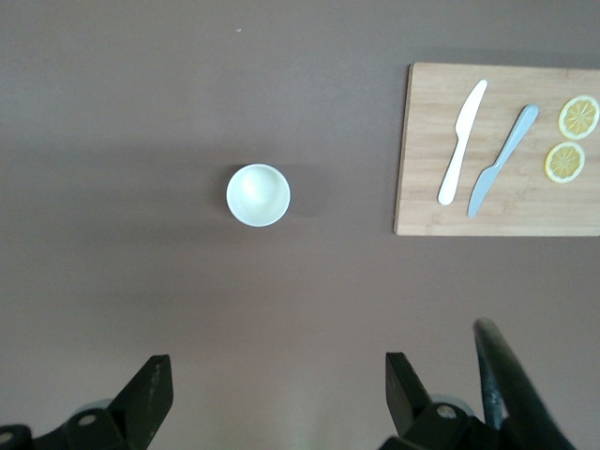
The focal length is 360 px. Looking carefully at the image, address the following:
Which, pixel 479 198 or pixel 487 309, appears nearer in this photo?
pixel 479 198

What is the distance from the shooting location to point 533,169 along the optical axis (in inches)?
20.56

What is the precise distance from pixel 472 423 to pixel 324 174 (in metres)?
0.435

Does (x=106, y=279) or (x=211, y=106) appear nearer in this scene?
(x=211, y=106)

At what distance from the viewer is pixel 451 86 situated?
1.583ft

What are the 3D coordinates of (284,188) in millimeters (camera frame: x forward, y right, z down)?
(459, -22, -47)

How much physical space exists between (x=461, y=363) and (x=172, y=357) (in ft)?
1.580

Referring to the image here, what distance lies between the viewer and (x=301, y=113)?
1.616 feet

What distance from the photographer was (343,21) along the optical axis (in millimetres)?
465

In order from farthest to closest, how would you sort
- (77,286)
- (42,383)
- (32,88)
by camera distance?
(42,383)
(77,286)
(32,88)

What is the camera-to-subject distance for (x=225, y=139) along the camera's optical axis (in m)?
0.495

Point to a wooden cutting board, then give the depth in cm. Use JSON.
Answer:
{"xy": [497, 149], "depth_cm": 51.0}

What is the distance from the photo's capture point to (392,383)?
138mm

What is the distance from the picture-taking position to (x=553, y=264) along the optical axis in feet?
1.901

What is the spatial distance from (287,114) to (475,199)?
0.975 ft

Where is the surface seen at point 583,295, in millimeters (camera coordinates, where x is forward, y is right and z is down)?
(599, 469, 116)

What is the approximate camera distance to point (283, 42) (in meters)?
0.467

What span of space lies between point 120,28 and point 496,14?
48.7 centimetres
